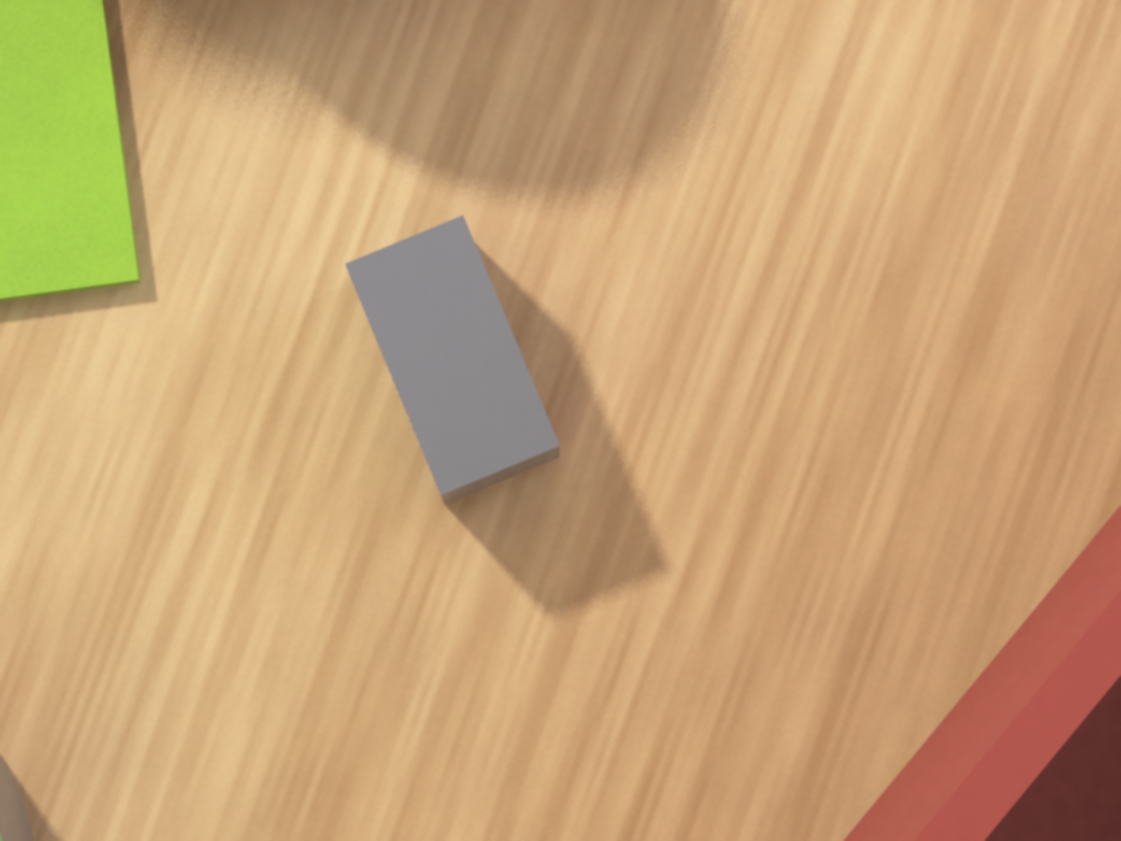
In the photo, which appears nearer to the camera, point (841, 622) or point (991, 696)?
point (991, 696)

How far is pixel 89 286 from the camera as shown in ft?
2.276

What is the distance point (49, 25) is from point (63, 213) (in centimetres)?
3.2

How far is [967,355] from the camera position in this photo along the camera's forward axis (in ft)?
2.288

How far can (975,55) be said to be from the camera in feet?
2.303

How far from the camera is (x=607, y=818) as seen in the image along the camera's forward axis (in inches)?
27.18

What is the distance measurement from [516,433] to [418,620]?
0.041m

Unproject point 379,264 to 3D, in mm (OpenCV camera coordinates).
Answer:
(-30, -25, 675)

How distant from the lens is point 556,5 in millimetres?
703

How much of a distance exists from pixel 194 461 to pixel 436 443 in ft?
0.156

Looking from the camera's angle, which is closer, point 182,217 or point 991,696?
point 991,696

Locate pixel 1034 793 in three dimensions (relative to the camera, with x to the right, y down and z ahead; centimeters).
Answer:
(7.9, 6.2, 68.8)

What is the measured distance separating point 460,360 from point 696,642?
0.211ft

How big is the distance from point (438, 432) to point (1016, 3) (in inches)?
4.93

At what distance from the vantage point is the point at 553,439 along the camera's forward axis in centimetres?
67.2

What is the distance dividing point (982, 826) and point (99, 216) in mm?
205

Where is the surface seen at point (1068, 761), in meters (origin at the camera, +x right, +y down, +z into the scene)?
(0.085, 0.057, 0.688)

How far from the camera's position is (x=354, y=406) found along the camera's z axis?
696mm

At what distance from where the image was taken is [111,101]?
0.696 meters

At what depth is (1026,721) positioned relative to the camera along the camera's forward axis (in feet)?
1.878
